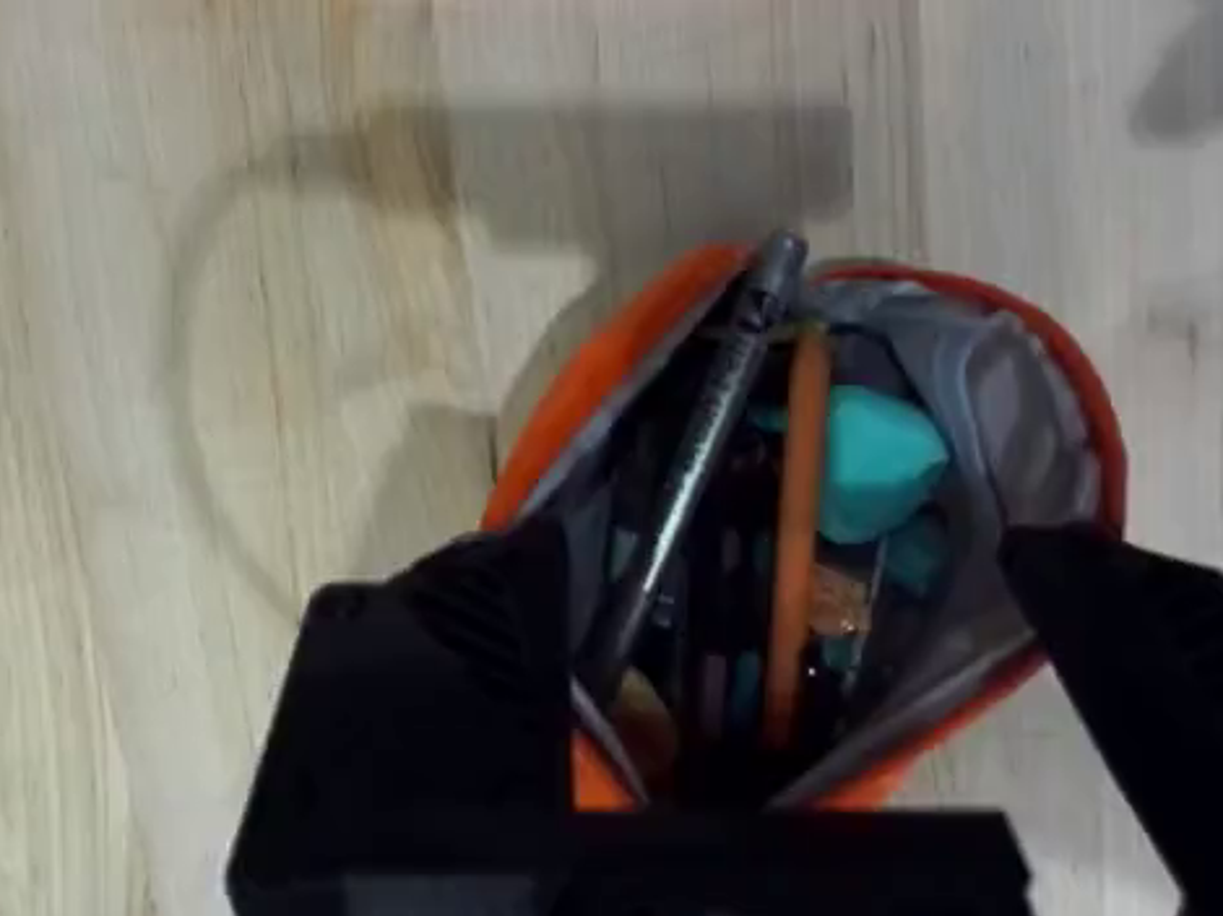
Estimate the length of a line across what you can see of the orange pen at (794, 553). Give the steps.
Real size ≈ 11.4 cm
Edges: (780, 749), (812, 328)
Size in the image = √((812 - 780)² + (749 - 328)²) = 422 px
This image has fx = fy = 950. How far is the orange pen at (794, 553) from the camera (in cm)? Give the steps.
Distance = focal length × real size / size in the image = 950 × 11.4 / 422 = 25.7 cm
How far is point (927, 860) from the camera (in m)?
0.087
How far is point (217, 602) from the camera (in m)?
0.307
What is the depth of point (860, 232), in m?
0.278
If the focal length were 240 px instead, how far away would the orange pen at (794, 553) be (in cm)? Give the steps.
Distance = focal length × real size / size in the image = 240 × 11.4 / 422 = 6.5 cm
